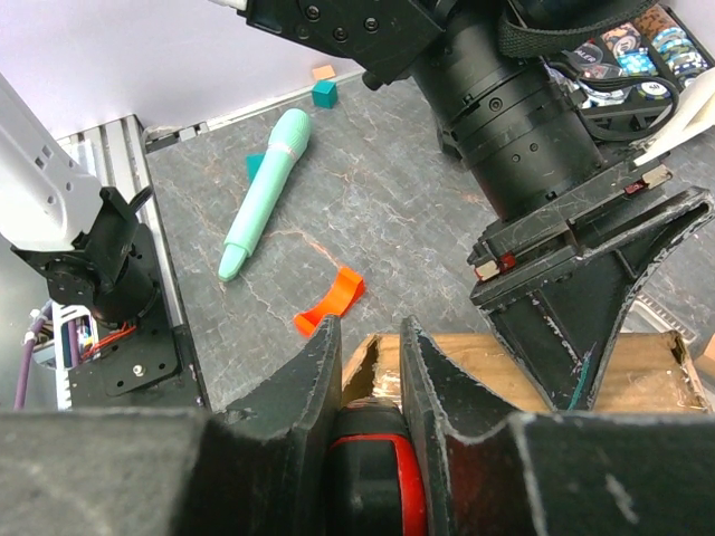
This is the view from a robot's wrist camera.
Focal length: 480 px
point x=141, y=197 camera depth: 0.502 m
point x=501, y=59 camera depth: 0.210 m
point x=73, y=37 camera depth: 0.589 m
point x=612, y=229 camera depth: 0.189 m
